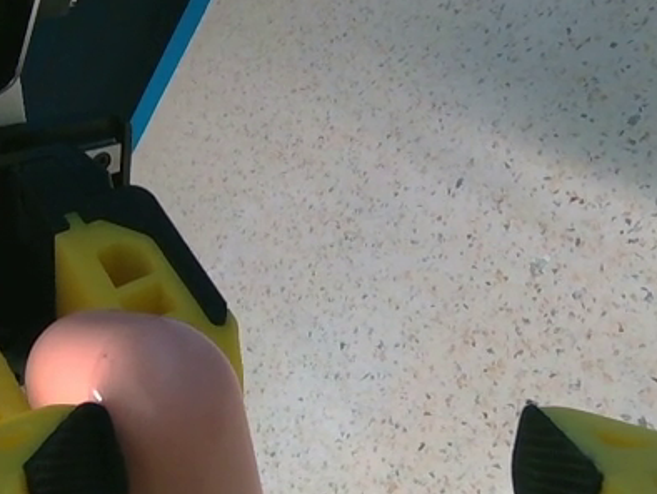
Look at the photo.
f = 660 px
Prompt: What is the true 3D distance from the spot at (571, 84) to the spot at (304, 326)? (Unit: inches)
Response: 7.5 inches

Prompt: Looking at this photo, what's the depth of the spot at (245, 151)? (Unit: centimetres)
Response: 48.2 centimetres

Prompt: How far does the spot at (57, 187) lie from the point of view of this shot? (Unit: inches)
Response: 5.4 inches

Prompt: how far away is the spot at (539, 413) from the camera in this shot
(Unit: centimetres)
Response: 8.8 centimetres

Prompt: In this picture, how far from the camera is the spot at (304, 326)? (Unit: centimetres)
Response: 38.0 centimetres

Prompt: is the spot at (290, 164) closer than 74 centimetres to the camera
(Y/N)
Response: Y

